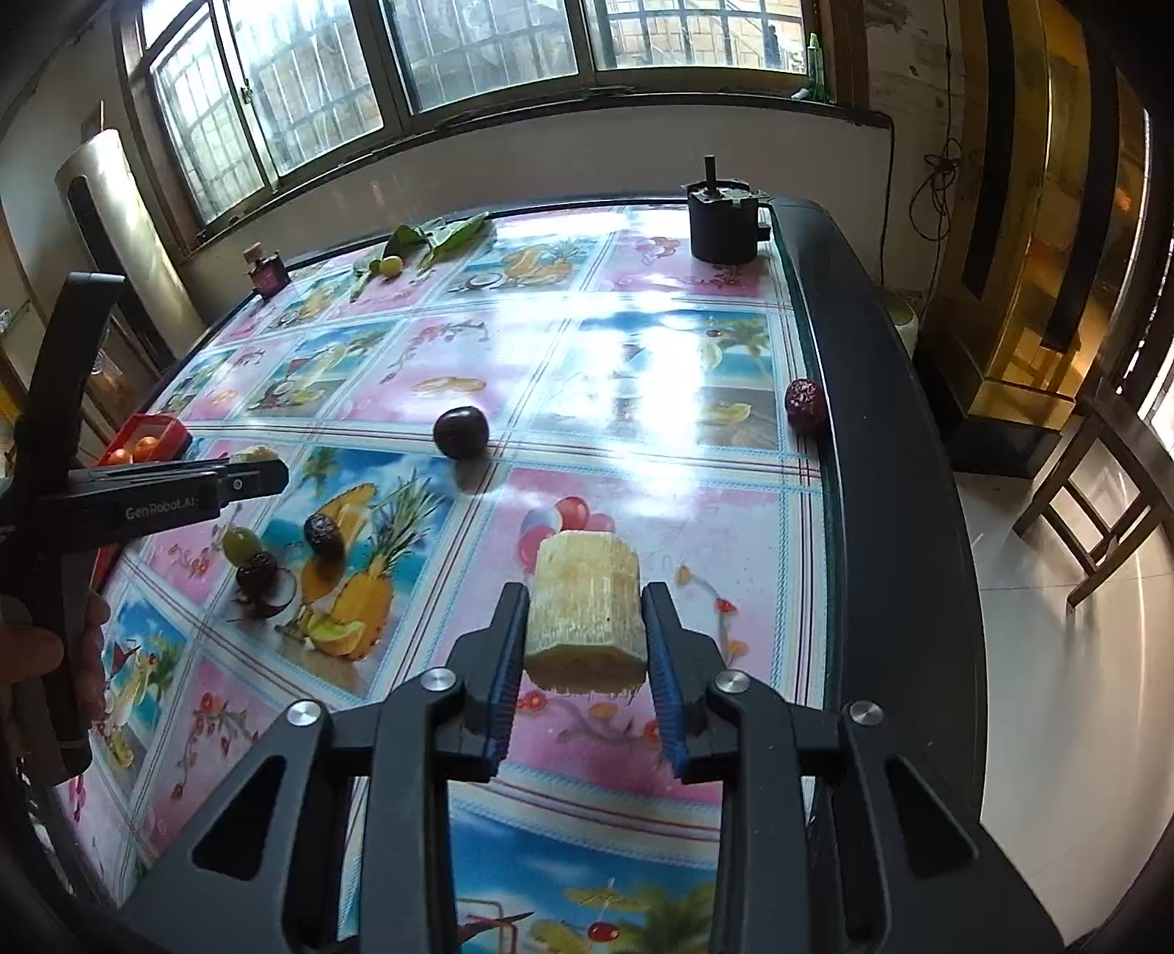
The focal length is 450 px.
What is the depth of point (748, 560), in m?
0.166
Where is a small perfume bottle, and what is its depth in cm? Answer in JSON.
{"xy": [266, 273], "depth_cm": 51.5}
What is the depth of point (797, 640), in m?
0.143
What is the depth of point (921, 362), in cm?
110.9
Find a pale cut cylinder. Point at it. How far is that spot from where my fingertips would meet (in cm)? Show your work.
Where the fingertips would meet: pixel (585, 608), depth ≈ 12.9 cm
Pale cut cylinder: pixel (585, 630), depth ≈ 9.5 cm
Forward = object depth - fingertip depth = 9.5 - 12.9 = -3.4 cm
Right of the fingertips ≈ 0.0 cm
Down from the fingertips ≈ -0.4 cm
Total distance = √(forward² + right² + down²) = √((-3.4)² + 0.0² + (-0.4)²) = 3.4 cm
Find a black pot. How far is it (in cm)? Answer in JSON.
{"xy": [727, 233], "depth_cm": 30.4}
